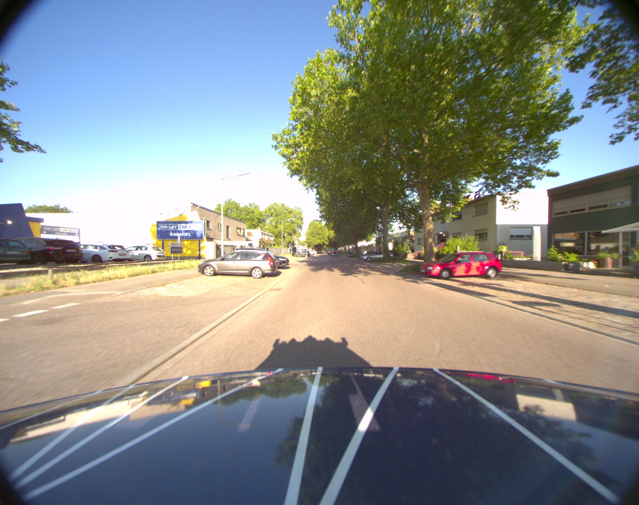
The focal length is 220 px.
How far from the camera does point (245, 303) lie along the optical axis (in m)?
7.38

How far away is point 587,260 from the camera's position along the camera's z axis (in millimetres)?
14133

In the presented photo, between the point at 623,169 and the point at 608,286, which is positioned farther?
the point at 623,169

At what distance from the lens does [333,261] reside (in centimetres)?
2893

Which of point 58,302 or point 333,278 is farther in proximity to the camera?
point 333,278

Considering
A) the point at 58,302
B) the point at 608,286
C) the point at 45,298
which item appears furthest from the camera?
the point at 608,286

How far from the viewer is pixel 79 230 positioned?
1098 inches

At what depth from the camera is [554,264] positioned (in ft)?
47.0

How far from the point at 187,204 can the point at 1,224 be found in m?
16.0

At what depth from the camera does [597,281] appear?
10087 millimetres

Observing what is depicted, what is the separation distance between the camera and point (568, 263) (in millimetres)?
13525

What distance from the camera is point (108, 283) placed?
990cm

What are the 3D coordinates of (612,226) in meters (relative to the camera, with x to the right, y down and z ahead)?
(19.80, -1.95, 15.24)

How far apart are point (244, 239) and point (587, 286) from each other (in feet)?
167

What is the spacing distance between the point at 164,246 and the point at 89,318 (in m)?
26.5

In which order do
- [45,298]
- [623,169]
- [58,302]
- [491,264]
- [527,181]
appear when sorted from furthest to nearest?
[623,169] > [527,181] > [491,264] > [45,298] > [58,302]

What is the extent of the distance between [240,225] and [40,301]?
4379 centimetres

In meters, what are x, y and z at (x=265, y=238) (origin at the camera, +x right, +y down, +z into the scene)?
(-17.13, -5.19, 70.01)

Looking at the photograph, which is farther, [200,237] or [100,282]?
[200,237]

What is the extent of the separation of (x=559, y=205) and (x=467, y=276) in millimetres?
13890

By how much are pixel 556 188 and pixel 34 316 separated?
30.7m

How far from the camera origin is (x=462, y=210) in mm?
31919

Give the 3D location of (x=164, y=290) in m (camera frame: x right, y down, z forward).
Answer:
(-6.32, 1.42, 9.09)
